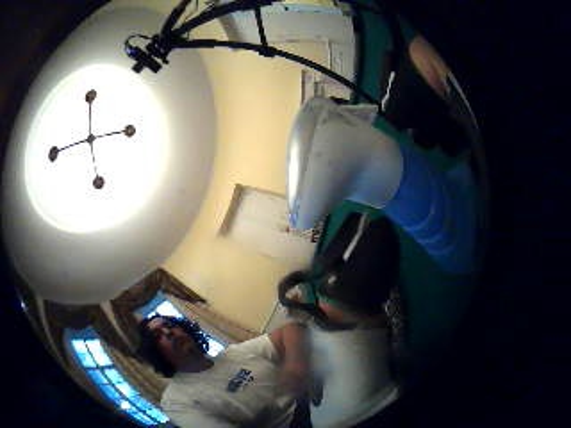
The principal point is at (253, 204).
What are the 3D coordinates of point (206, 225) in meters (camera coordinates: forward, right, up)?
(3.676, -1.299, -0.581)

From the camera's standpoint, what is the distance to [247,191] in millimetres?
3834

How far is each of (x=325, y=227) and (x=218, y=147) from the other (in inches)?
137.81

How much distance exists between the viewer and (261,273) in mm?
2660

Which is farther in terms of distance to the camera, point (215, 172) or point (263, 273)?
point (215, 172)

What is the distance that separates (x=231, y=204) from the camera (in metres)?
3.688

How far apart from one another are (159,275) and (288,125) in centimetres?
440.6

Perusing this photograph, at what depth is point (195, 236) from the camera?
3.567 metres

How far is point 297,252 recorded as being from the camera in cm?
279.7

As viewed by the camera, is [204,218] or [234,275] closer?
[234,275]

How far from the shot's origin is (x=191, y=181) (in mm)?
3362

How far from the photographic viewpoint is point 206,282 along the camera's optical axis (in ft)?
8.723

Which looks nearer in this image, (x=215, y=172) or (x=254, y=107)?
(x=254, y=107)

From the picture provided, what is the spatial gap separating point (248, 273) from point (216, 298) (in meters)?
0.850

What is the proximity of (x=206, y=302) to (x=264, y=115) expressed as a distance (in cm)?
420.5

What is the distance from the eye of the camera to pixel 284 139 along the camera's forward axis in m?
2.845

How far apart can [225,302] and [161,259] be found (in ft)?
6.425

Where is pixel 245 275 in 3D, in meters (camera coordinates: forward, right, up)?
(2.674, -0.163, -1.482)

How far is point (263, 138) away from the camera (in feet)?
9.952

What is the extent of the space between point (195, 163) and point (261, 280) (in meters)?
3.175

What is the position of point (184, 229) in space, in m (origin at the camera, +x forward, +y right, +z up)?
(3.479, -1.858, -0.669)
